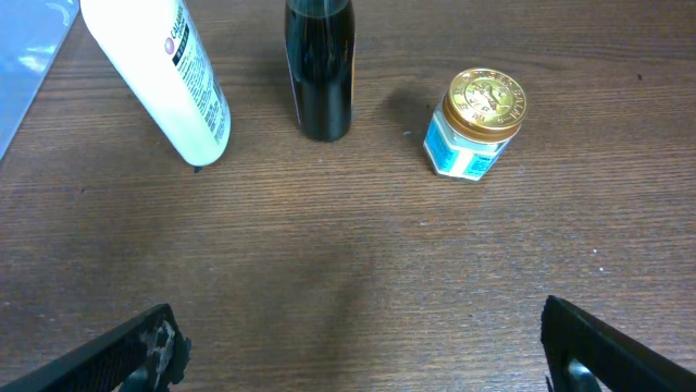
> Is the container at (480, 114) left or right of the robot hand?
Right
> Identify whether the white bottle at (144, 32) is left or right of the gripper in the image.
Left
> Seen from my wrist camera, is the white bottle above or below my line, and how far? Roughly is fine.
0.07 metres up
